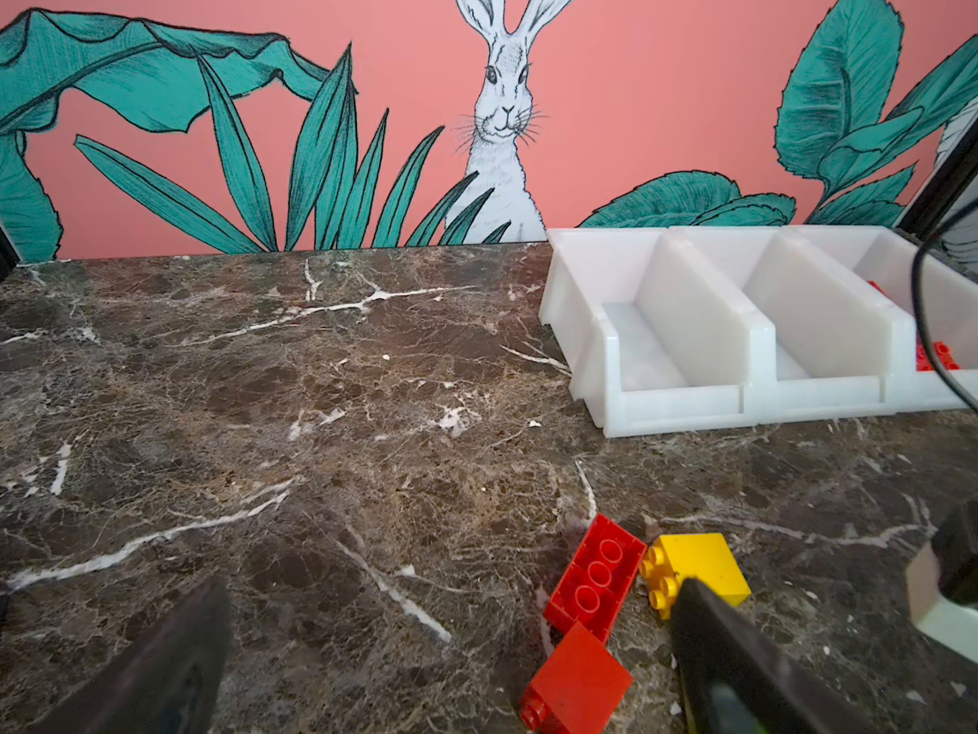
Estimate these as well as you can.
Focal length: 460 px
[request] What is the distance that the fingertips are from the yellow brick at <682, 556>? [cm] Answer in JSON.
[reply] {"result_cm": 21.4}
